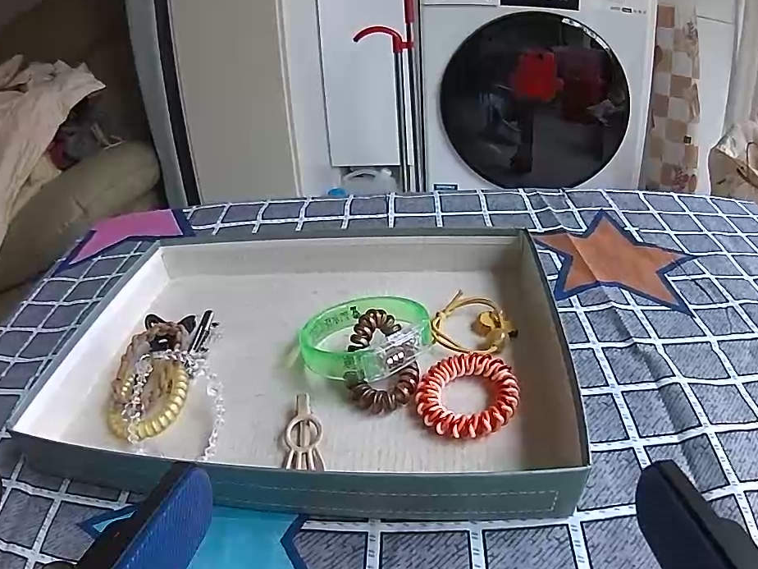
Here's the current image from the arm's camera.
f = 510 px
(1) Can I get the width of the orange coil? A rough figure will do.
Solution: 52 mm
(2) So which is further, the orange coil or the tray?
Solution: the orange coil
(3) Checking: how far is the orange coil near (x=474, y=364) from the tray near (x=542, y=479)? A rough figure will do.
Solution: 96 mm
